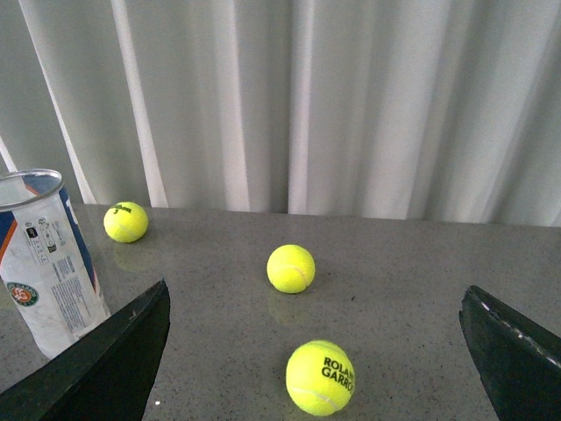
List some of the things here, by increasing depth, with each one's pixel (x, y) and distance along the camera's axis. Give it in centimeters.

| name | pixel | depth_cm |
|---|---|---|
| yellow tennis ball | [320, 377] | 31.8 |
| tennis ball can | [46, 268] | 31.9 |
| yellow tennis ball | [290, 268] | 46.7 |
| yellow tennis ball | [124, 222] | 57.2 |

